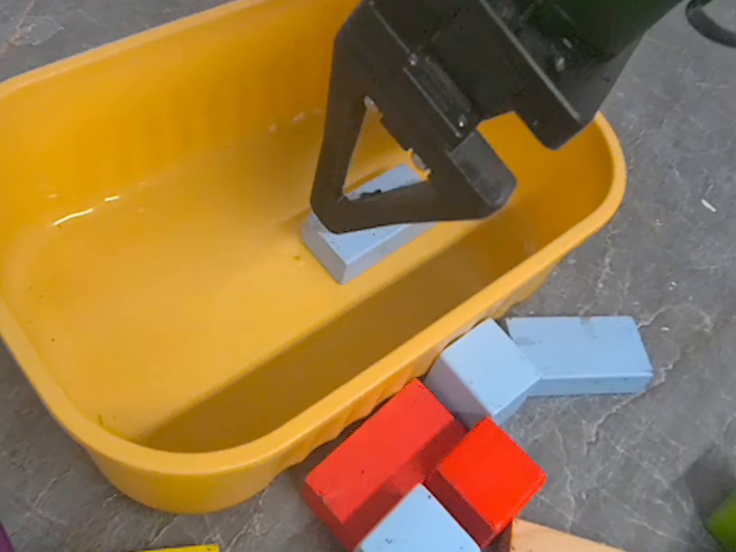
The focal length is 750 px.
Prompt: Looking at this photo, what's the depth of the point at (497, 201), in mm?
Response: roughly 225 millimetres

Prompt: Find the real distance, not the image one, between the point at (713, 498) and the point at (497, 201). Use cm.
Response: roughly 16.7 centimetres

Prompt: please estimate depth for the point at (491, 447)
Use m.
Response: roughly 0.266 metres

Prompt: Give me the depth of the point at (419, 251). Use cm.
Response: roughly 34.4 centimetres

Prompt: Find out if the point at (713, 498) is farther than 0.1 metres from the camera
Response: yes

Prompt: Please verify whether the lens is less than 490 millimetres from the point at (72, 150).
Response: yes

